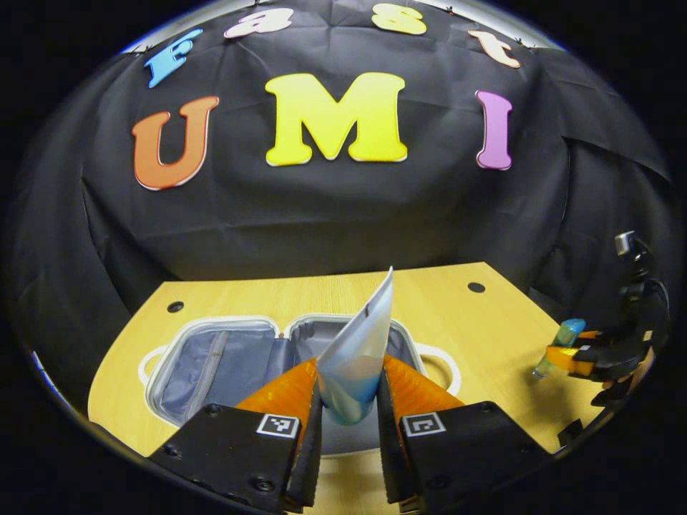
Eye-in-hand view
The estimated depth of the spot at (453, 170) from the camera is 20.4 in.
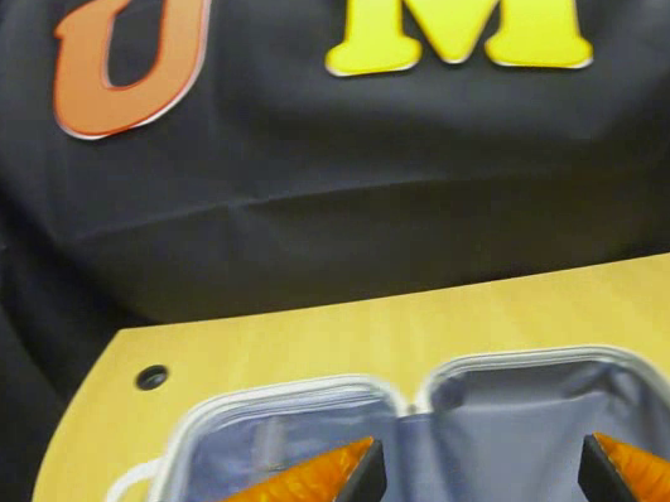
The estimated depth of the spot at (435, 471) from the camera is 9.0 in.
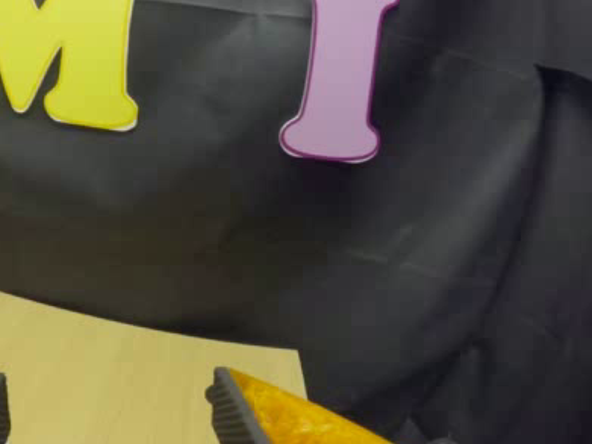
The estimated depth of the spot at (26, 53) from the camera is 24.7 in.
